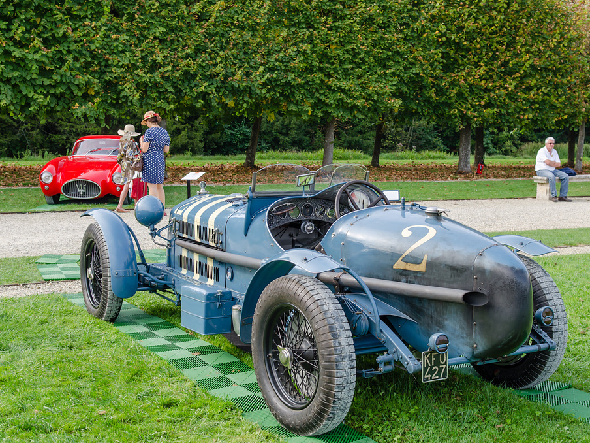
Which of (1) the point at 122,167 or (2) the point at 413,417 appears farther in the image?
(1) the point at 122,167

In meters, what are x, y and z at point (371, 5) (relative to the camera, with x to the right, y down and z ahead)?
(2.45, -6.96, 18.23)

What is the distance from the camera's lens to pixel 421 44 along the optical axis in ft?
63.4

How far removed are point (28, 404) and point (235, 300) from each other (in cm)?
146

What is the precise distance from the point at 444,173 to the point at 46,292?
18.3 metres

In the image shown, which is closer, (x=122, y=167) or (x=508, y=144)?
(x=122, y=167)

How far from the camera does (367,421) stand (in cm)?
315

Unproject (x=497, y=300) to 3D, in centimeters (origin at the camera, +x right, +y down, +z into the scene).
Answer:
(101, 39, 282)

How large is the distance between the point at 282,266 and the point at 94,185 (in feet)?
32.7

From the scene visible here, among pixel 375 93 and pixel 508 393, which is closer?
pixel 508 393

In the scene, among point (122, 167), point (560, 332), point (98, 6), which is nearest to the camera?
point (560, 332)

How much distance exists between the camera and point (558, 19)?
20786mm

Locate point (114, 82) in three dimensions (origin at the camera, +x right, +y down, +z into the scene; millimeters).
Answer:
(-4908, -3789, 15288)

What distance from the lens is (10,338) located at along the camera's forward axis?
4326mm

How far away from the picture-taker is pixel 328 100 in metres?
18.0

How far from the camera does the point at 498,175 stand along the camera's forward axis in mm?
22031

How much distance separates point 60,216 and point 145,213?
6.59 meters

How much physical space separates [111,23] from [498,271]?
14.7 meters

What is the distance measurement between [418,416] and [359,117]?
17.0 m

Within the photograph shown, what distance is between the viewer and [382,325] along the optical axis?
3.05 metres

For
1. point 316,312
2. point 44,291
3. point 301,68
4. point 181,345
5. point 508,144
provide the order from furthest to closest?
point 508,144, point 301,68, point 44,291, point 181,345, point 316,312

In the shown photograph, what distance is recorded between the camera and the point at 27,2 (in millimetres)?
13815

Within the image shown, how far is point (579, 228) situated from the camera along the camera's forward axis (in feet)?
33.6
